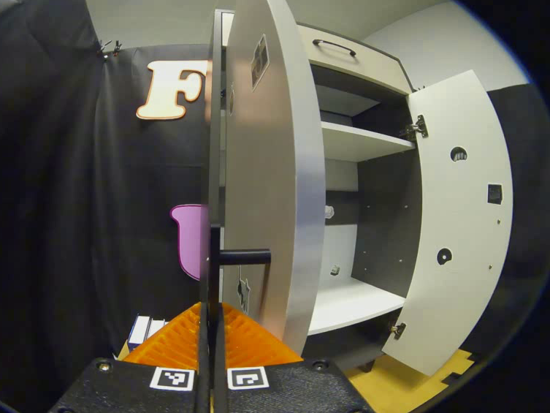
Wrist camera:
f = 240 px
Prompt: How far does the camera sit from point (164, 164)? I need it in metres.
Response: From the viewpoint of this photo, point (164, 164) is 0.666 m away.

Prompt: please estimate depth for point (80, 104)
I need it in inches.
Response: The distance from the camera to point (80, 104) is 17.7 in.

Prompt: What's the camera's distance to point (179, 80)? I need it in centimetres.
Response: The distance between the lens and point (179, 80) is 65.6 cm.

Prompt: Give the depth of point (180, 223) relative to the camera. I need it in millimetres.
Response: The range from the camera to point (180, 223) is 663 mm.

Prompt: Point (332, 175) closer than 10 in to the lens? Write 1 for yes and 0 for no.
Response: 0

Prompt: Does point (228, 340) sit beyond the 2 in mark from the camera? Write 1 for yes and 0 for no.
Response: 1

